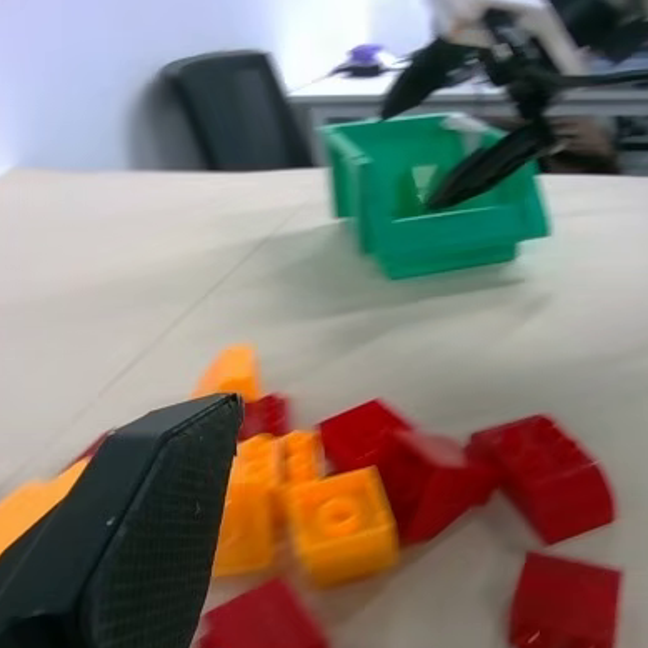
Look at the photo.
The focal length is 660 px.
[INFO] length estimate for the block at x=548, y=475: 0.051 metres.
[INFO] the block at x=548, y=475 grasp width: 0.032 metres.
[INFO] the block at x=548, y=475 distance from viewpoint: 0.238 metres.
